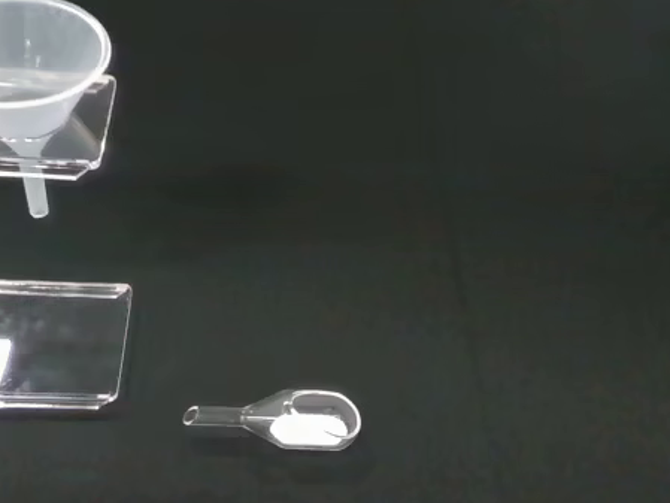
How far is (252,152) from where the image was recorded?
74.2 centimetres

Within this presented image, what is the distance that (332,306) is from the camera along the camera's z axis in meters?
0.635

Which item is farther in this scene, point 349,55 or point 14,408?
point 349,55

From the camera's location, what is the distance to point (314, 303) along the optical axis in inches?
24.97

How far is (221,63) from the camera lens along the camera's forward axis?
827 millimetres

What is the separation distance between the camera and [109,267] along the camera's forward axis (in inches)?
25.06

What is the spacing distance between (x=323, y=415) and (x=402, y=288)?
0.428ft

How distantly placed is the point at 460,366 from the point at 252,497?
169mm

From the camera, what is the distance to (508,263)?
2.250 feet

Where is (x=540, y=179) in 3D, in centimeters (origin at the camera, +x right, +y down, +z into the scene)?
(17.0, -5.9, 76.0)

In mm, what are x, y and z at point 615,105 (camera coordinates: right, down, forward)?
(257, -135, 849)

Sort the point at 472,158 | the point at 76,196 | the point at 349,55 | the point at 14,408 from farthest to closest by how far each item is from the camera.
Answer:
the point at 349,55 > the point at 472,158 > the point at 76,196 > the point at 14,408

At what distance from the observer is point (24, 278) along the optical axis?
0.620 metres

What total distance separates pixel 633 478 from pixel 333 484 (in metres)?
0.184

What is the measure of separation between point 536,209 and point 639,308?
11.4 cm

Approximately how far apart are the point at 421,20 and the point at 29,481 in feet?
1.971

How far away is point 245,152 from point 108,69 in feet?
0.532

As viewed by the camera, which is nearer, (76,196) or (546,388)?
(546,388)

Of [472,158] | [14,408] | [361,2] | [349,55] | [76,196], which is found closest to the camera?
[14,408]

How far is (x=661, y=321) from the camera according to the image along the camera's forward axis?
0.662 m

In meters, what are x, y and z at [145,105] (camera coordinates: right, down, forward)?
(-0.161, -0.125, 0.771)

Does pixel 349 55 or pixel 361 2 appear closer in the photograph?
pixel 349 55

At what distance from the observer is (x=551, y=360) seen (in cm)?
62.4
